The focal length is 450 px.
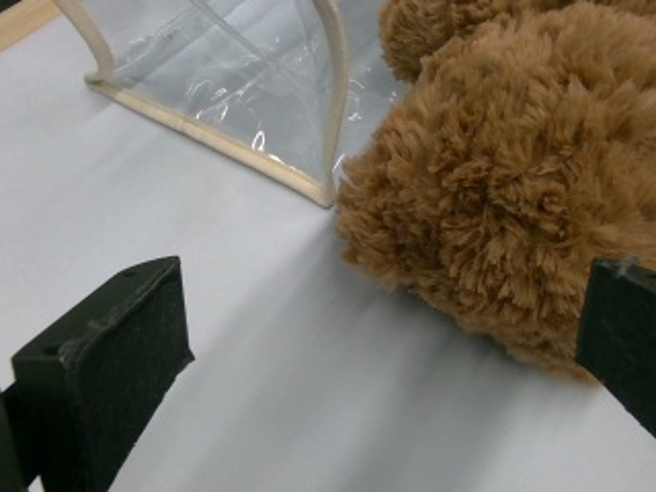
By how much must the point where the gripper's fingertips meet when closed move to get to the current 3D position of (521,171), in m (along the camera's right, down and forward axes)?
(0.041, -0.028, 0.009)

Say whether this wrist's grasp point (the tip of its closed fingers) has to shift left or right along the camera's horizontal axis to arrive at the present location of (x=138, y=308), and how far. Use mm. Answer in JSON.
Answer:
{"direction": "left", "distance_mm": 45}

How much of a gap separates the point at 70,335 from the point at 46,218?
0.234m

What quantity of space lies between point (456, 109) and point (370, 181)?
0.135ft

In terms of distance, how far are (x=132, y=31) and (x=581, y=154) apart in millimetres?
350

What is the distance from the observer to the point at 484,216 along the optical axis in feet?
0.427

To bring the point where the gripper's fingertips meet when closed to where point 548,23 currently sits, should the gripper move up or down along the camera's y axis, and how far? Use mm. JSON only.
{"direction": "up", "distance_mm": 79}

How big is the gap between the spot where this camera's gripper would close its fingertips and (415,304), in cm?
11.2

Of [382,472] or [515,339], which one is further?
[382,472]

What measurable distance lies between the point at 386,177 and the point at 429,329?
0.287 ft

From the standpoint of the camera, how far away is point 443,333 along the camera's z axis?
0.210 m

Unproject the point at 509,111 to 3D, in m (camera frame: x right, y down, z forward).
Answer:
(0.053, -0.039, 0.127)

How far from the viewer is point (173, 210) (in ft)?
0.848

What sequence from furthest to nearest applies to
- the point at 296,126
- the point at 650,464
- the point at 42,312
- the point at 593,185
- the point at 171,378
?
the point at 296,126 > the point at 42,312 > the point at 650,464 > the point at 593,185 > the point at 171,378

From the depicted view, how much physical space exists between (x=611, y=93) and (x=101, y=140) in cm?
28.3

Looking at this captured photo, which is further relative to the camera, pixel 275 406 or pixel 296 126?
pixel 296 126

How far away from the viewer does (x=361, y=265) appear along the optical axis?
0.174 meters

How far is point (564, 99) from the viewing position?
4.74 inches

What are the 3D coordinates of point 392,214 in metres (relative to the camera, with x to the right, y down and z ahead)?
(0.023, -0.011, 0.157)

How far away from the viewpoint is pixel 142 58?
1.088 feet

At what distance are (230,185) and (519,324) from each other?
7.24 inches

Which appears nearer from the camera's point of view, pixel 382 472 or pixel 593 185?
pixel 593 185

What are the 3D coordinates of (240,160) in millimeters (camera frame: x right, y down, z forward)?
(-53, -52, 272)

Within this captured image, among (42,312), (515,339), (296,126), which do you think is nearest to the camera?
(515,339)

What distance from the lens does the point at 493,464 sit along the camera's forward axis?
18.1 centimetres

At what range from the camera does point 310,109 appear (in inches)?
11.49

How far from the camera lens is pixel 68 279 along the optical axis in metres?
0.239
